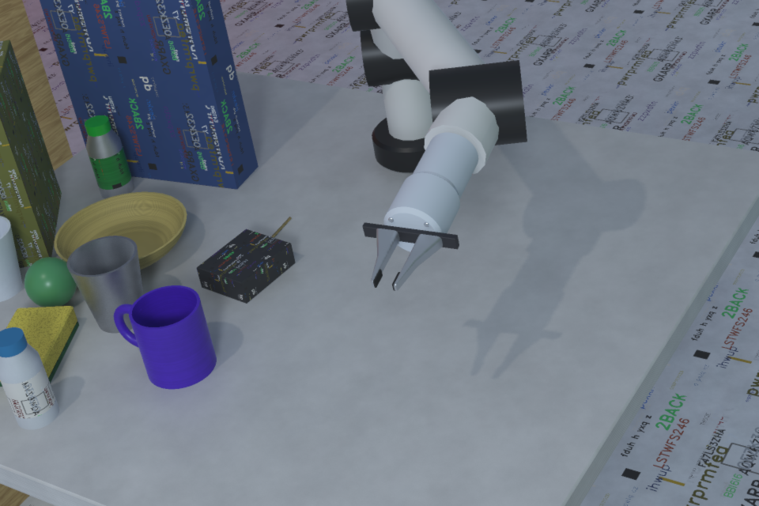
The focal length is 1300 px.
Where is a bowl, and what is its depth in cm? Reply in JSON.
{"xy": [129, 220], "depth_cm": 156.0}
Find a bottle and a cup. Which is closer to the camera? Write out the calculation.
Bottle: pixel (107, 158), depth ~ 159.9 cm
Cup: pixel (111, 284), depth ~ 134.8 cm
Depths: 134.8 < 159.9
Closer to the camera: cup
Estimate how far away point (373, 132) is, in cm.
160.6
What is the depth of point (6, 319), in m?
1.446
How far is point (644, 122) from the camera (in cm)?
306.2
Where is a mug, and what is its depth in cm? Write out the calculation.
Pixel: (172, 345)
Endpoints: (148, 291), (192, 384)
Apparent size = sqrt((192 - 148)**2 + (384 - 291)**2) = 103 px
Real size ~ 10.4 cm
Distance = focal length * real size / apparent size = 1300 * 10.4 / 103 = 131.3 cm
